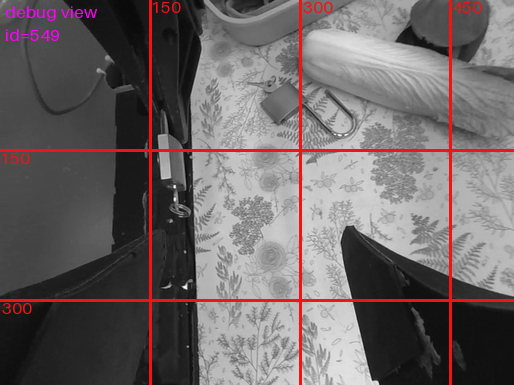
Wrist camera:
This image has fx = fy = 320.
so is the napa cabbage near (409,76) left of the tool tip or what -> no
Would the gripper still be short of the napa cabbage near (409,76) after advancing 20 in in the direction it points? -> no
